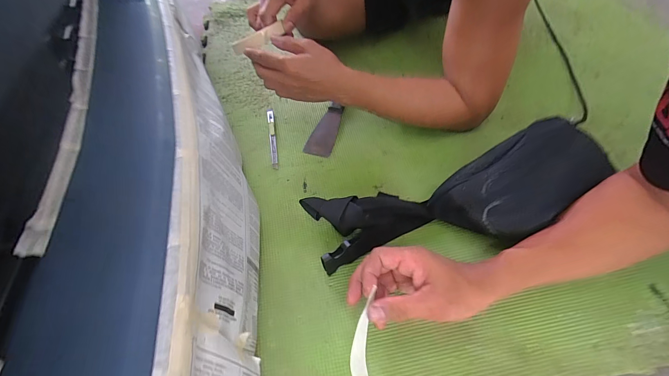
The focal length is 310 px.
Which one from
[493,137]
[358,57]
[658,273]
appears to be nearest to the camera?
[658,273]

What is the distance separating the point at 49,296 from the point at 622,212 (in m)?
0.51

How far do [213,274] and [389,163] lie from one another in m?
0.31

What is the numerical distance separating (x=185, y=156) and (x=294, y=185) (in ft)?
0.70

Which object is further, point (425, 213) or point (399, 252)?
point (425, 213)

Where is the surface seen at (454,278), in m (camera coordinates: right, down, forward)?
(0.125, 0.094, 0.328)

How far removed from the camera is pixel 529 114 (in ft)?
1.86

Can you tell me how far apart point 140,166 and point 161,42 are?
0.747ft

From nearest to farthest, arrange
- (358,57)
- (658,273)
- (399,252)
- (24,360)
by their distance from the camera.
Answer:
1. (24,360)
2. (399,252)
3. (658,273)
4. (358,57)

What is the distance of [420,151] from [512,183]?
0.16 meters

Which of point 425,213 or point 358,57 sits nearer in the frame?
point 425,213

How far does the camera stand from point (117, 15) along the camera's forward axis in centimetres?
43.0

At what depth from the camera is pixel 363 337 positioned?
0.33m

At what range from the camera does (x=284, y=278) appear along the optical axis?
407 mm

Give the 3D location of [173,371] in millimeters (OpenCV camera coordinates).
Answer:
(-101, 115, 197)

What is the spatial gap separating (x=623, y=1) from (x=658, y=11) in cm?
8.5

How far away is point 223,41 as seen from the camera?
0.77 meters

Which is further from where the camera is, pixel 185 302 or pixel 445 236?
pixel 445 236

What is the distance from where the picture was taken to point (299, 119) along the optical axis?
580mm

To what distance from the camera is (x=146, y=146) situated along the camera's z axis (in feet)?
0.94

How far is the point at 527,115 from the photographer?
0.57m

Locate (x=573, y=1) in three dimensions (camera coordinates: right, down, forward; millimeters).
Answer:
(599, -468, 786)

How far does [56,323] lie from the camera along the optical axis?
0.19m
